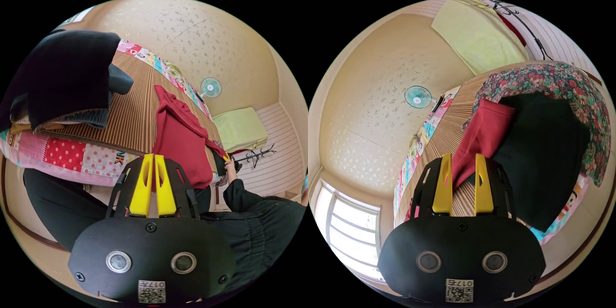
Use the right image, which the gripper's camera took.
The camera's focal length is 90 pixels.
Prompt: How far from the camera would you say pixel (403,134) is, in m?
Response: 1.453

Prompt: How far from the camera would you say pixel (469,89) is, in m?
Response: 0.637

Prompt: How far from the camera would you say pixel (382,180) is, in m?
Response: 1.606

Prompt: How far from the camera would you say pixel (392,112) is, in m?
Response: 1.181

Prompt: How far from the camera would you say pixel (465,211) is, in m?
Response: 0.314

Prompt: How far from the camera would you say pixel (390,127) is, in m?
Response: 1.278

